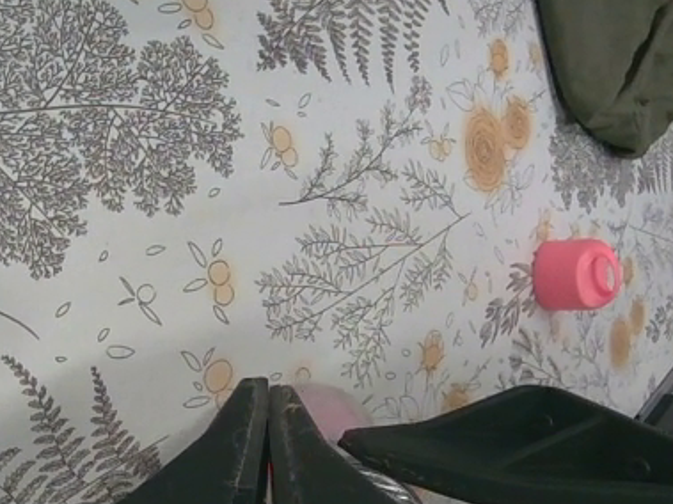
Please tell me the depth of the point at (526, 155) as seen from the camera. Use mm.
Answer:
Approximately 424 mm.
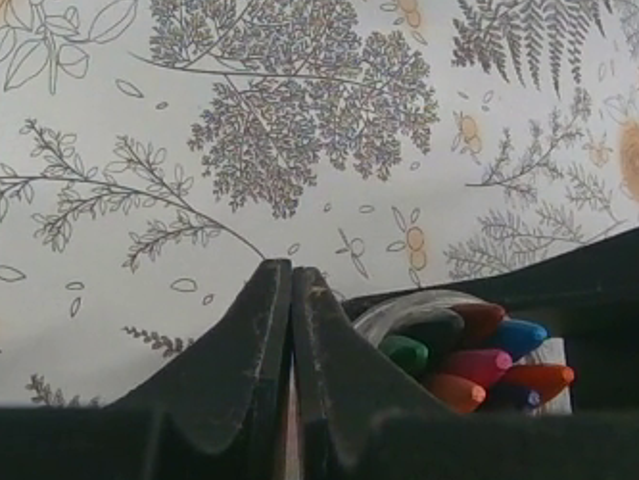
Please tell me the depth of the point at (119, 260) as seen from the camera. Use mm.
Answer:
Approximately 208 mm.
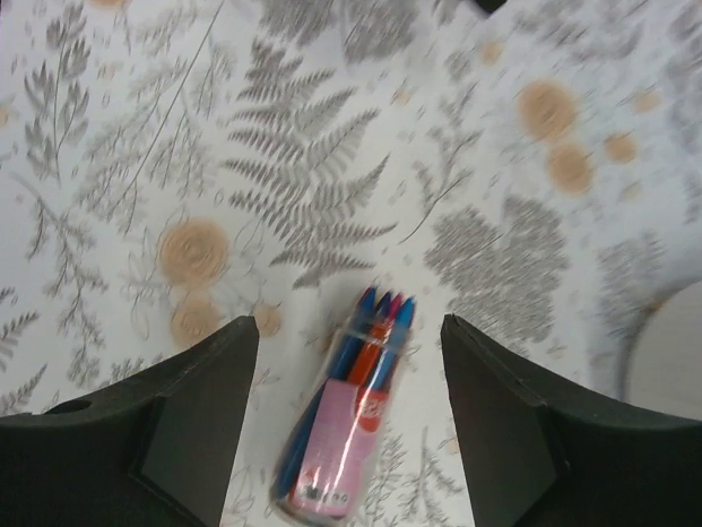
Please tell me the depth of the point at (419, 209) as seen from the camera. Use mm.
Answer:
Approximately 261 mm.
